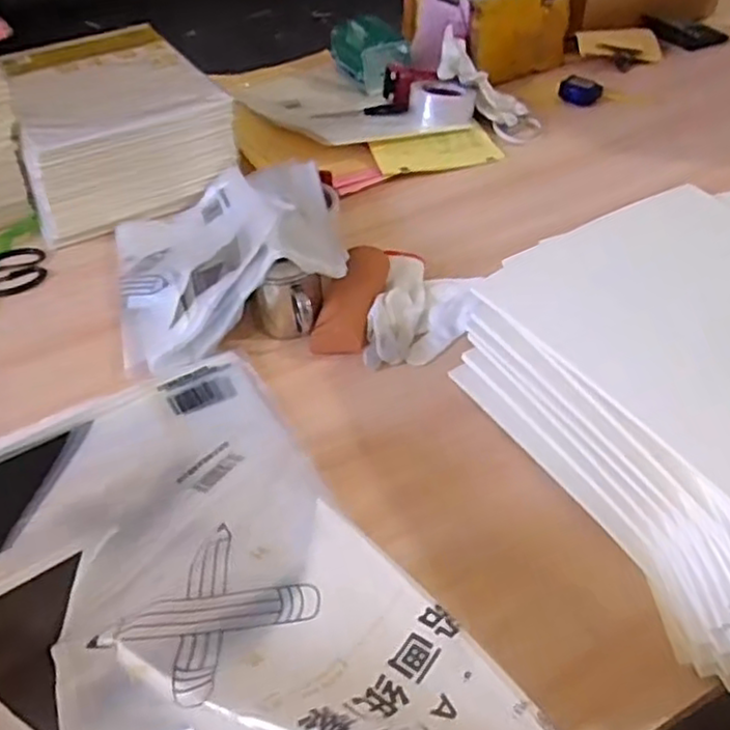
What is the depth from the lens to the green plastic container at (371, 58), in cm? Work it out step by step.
Edge pixels: (330, 34), (383, 86)
Real size parallel to the image plane ~ 13.1 cm
Apparent size = sqrt((383 - 330)**2 + (86 - 34)**2) = 74 px
Focal length ~ 710 px
Depth = focal length * real size / apparent size = 710 * 13.1 / 74 = 125.7 cm
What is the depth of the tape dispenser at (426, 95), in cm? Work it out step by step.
Edge pixels: (382, 89), (475, 107)
Real size parallel to the image plane ~ 15.3 cm
Apparent size = sqrt((475 - 382)**2 + (107 - 89)**2) = 95 px
Depth = focal length * real size / apparent size = 710 * 15.3 / 95 = 114.3 cm
